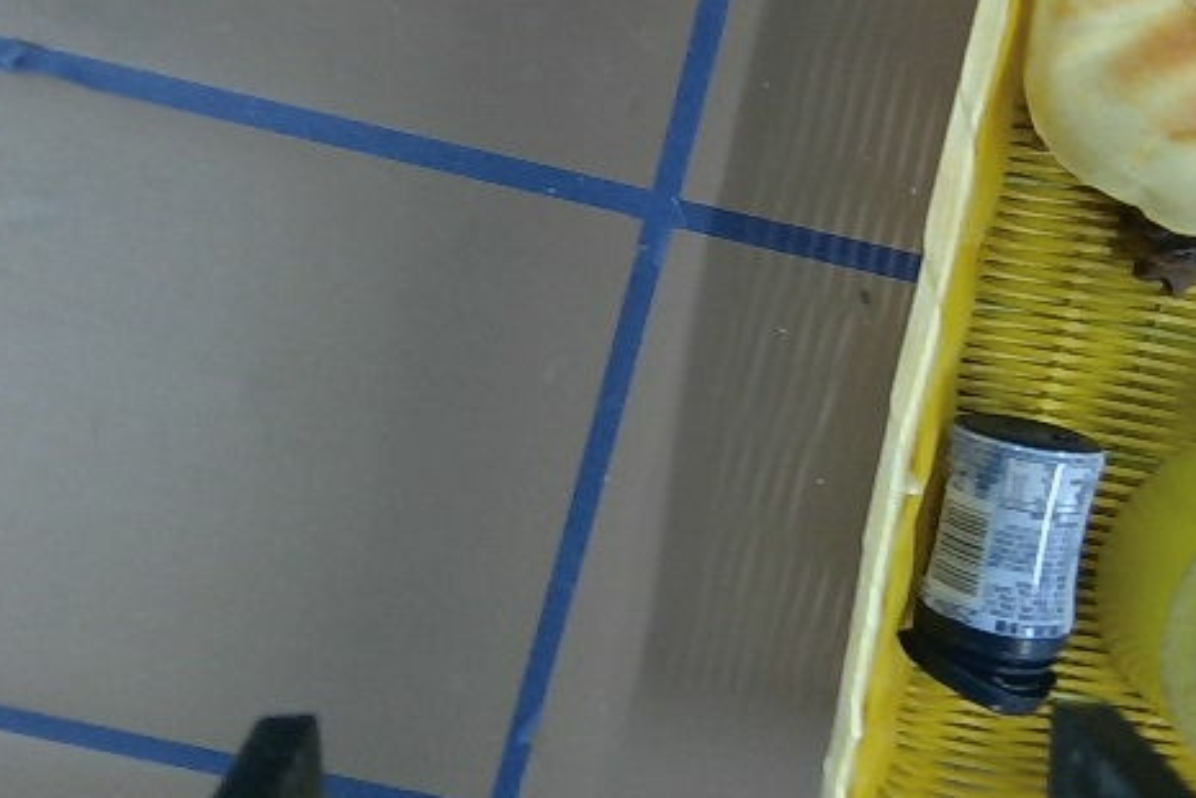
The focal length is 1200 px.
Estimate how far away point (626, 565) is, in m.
0.427
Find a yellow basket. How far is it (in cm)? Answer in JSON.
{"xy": [927, 456], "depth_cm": 37.1}
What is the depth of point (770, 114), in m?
0.395
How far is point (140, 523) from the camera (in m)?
0.423
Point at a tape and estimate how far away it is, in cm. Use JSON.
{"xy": [1171, 585], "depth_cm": 37.8}
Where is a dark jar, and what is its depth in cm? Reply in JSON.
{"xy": [1004, 549], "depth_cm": 37.1}
